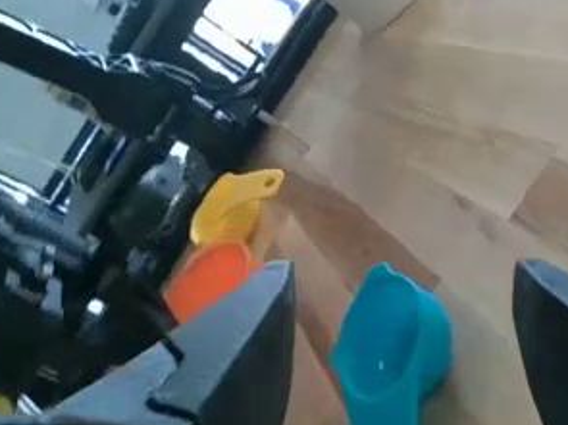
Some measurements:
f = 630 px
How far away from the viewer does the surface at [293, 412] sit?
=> Roughly 38.7 centimetres
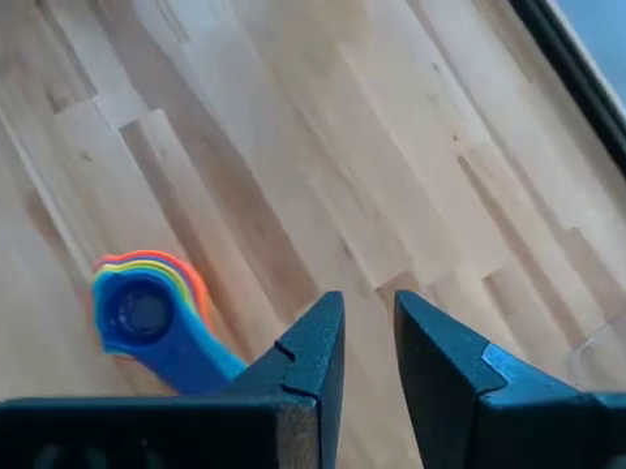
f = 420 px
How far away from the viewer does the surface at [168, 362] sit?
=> Roughly 31.1 centimetres
